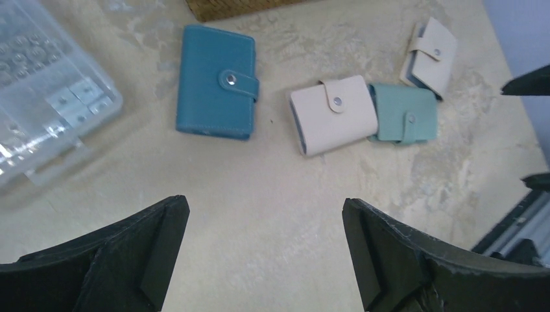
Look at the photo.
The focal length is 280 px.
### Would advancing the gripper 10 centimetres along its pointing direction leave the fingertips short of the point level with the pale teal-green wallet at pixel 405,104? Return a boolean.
true

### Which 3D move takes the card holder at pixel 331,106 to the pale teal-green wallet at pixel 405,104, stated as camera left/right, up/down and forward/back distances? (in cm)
10.9 right, 1.4 up, 5.4 forward

